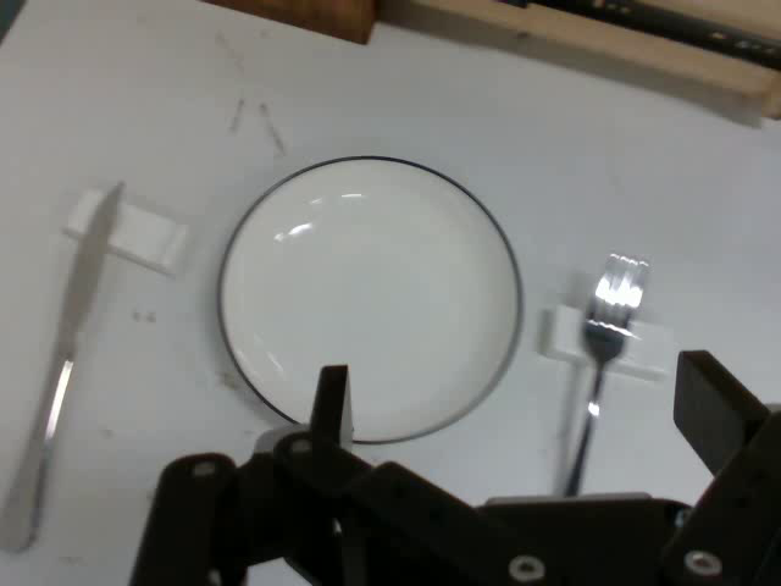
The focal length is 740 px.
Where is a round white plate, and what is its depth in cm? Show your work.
Position in the image: (370, 299)
Edges: (220, 300), (521, 300)
Size in the image = 521 - 220 = 301 px
Real size: about 18.4 cm
Distance from the camera = focal length * real size / size in the image = 740 * 18.4 / 301 = 45.2 cm
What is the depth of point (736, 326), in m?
0.481
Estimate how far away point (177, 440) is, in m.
0.439
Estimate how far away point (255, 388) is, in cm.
42.8
